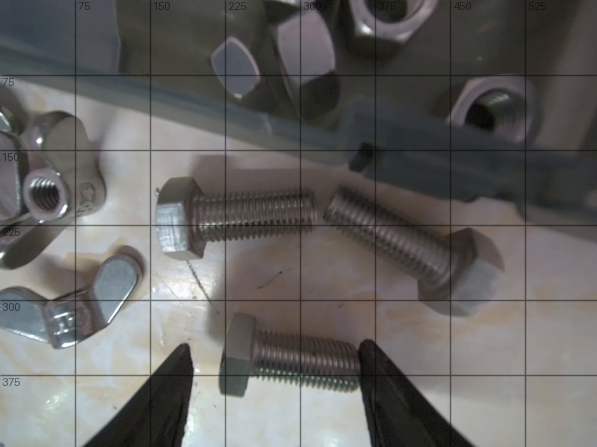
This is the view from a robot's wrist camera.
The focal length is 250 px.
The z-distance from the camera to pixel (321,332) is one hundred five millimetres.
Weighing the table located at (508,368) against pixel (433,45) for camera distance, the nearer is pixel (433,45).
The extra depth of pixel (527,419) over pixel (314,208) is twenty-eight millimetres.
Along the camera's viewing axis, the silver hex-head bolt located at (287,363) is ninety-one millimetres out.
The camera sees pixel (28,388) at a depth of one hundred thirteen millimetres.
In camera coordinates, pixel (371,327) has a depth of one hundred four millimetres.
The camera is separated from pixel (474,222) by ninety-five millimetres.
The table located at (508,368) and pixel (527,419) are twenty-three millimetres apart.
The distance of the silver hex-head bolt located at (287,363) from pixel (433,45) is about one hundred eleven millimetres.
